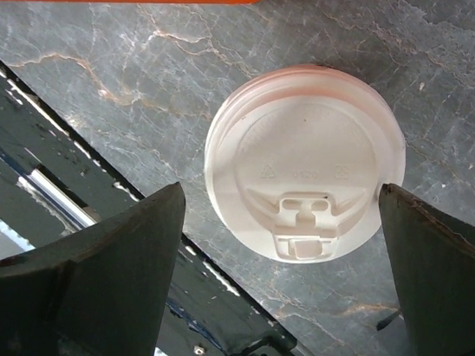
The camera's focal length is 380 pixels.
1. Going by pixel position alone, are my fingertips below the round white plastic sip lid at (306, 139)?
Yes.
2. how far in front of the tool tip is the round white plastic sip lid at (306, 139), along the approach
Around 1.5 cm to go.
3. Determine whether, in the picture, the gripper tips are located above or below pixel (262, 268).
The gripper tips appear above pixel (262, 268) in the picture.
